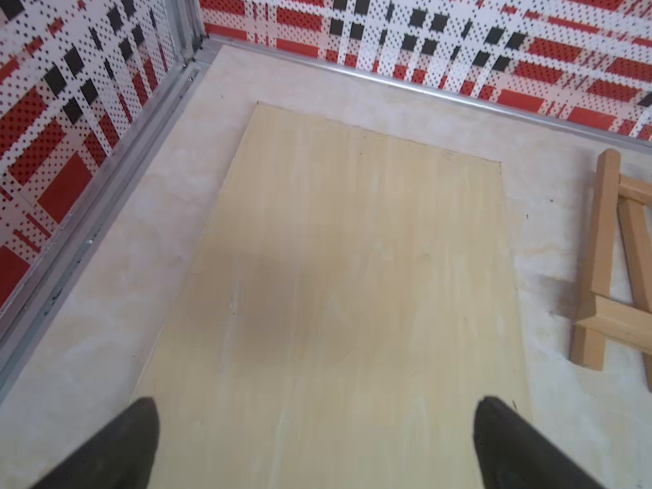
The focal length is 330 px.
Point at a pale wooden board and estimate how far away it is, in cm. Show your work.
Position in the image: (340, 334)
Opposite edges: (170, 315), (517, 315)
Size in the image = 517 - 170 = 347 px
Real size ~ 31.1 cm
Depth = focal length * real size / size in the image = 330 * 31.1 / 347 = 29.6 cm
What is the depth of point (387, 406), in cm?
26.0
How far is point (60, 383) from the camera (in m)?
0.25
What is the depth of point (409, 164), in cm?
37.3
